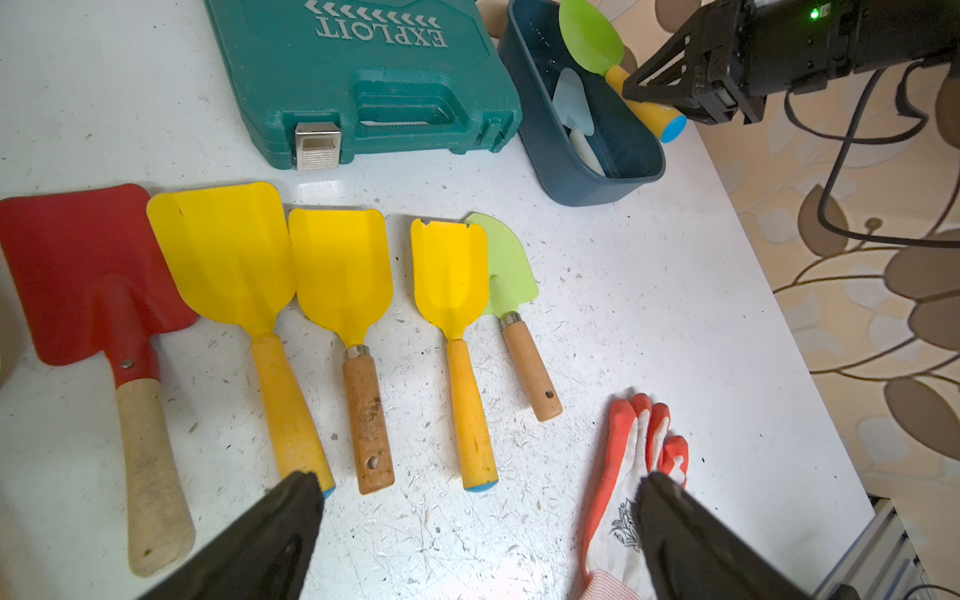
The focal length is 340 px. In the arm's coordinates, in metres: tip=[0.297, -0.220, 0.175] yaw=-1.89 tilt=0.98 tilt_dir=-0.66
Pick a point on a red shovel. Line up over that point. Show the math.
Red shovel: at (85, 259)
Spot straight below the gripper: (380, 474)
Offset right in the picture ≈ -0.179 m
Offset up in the picture ≈ 0.108 m
Picture right, in the arm's axes = (cos(yaw), sin(yaw)) = (cos(-1.89), sin(-1.89)) = (-0.314, -0.949)
Picture up, in the arm's axes = (-sin(yaw), cos(yaw)) = (0.949, -0.314)
Move = offset right · picture right + offset up · picture up = -0.179 · (-0.314, -0.949) + 0.108 · (0.949, -0.314) = (0.159, 0.136) m
New position = tip + move = (0.297, -0.220) + (0.159, 0.136) = (0.456, -0.084) m
Length of the move = √(0.159² + 0.136²) = 0.209 m
Lined up before the move (within 0.02 m)? 0.209 ≥ 0.02, so no
